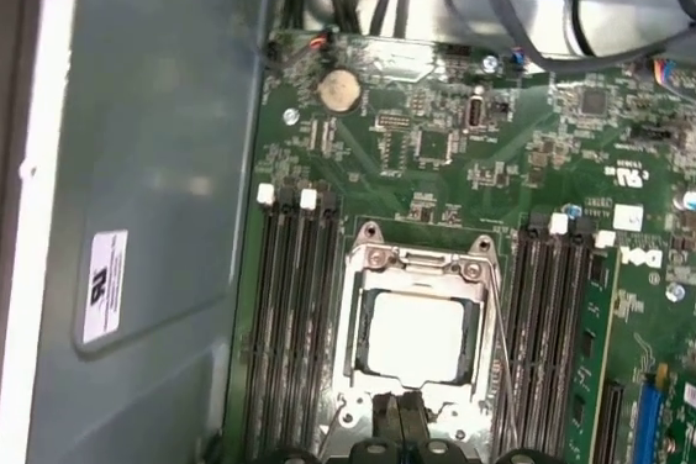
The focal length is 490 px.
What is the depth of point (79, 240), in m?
0.12
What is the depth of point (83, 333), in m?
0.13
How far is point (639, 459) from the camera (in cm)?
22.9
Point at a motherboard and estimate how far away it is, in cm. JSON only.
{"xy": [486, 235], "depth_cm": 23.8}
